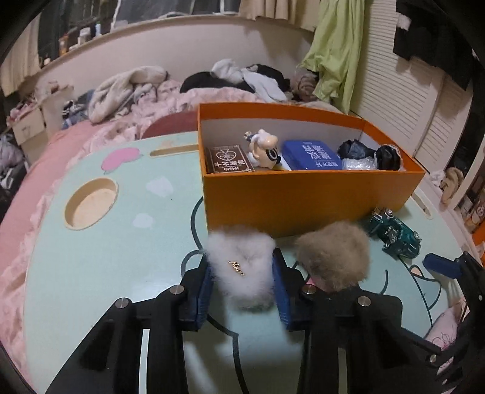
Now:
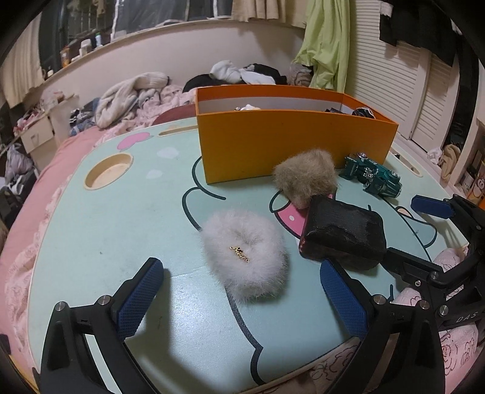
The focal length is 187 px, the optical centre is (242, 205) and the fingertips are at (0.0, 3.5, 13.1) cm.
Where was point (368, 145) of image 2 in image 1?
[392, 196]
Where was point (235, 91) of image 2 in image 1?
[244, 110]
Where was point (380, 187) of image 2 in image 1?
[400, 249]
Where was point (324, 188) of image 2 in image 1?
[356, 281]
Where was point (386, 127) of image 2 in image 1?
[415, 178]
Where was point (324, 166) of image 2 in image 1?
[362, 258]
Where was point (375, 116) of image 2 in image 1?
[403, 159]
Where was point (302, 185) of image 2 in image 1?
[333, 277]
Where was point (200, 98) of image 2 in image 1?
[202, 116]
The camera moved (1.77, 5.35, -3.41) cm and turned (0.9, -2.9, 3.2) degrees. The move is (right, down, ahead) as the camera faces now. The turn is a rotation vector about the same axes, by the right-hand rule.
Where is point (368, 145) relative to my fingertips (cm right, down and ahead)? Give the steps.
In image 1: (392, 196)
Lens distortion: too large to triangulate
Estimated depth: about 17.2 cm
Right of the camera: about 14.5 cm
Down from the camera: about -6.9 cm
Offset = (right, down, depth) - fingertips = (14.5, -6.9, 17.2) - (0.0, 3.5, 13.1) = (14.5, -10.4, 4.1) cm
Between the fingers? no
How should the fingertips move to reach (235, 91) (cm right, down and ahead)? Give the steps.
In image 1: (244, 110)
Lens distortion: too large to triangulate
Estimated depth: about 21.4 cm
Right of the camera: about -0.8 cm
Down from the camera: about -15.1 cm
Offset = (right, down, depth) - fingertips = (-0.8, -15.1, 21.4) - (0.0, 3.5, 13.1) = (-0.8, -18.6, 8.3) cm
Between the fingers? no
